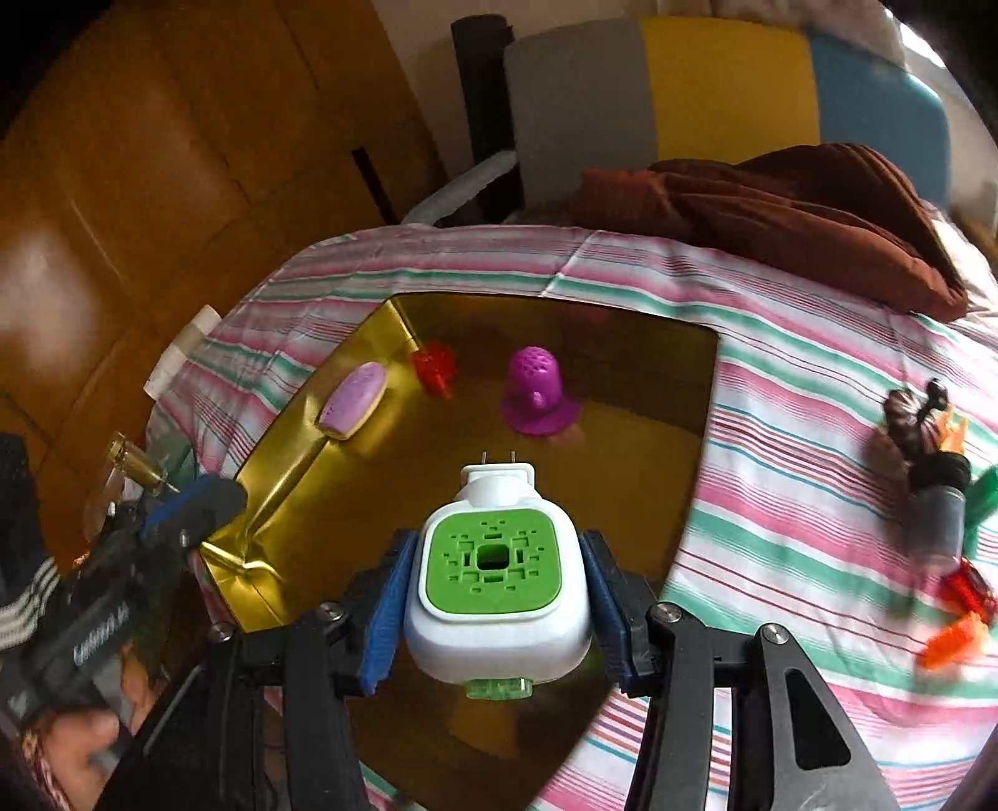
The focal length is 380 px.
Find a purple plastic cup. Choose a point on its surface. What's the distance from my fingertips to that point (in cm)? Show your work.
Where the fingertips would meet: at (499, 541), depth ≈ 12.9 cm
Purple plastic cup: at (535, 407), depth ≈ 23.6 cm
Forward = object depth − fingertip depth = 23.6 − 12.9 = 10.7 cm
Right of the fingertips ≈ 2.3 cm
Down from the fingertips ≈ -5.4 cm
Distance = √(forward² + right² + down²) = √(10.7² + 2.3² + (-5.4)²) = 12.2 cm
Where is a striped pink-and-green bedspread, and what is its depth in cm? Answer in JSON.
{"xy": [791, 533], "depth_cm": 16.1}
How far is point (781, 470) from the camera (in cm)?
18.4
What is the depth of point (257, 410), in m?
0.36
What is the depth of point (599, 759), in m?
0.13
